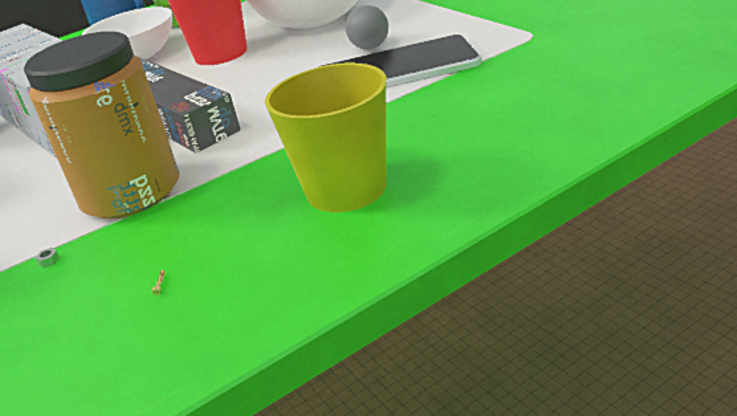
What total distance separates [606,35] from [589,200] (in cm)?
23.1

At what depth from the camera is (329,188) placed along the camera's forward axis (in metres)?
0.470

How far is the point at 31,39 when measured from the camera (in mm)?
705

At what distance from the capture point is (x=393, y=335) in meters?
1.334

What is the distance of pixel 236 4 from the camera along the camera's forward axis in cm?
73.6

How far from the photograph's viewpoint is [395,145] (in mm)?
547

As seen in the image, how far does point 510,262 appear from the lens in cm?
145.2

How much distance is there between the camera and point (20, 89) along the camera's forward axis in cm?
60.4

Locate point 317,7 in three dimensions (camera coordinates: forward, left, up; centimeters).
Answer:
(75.4, 5.4, 21.1)

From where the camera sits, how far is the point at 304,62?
71.6 cm

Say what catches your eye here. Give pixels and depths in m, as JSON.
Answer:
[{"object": "cup", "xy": [206, 0], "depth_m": 0.709}, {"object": "bowl", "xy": [312, 0], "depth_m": 0.745}]

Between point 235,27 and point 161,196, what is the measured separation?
0.931ft

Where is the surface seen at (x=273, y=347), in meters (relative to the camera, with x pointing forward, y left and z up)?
(0.386, 0.050, -0.074)
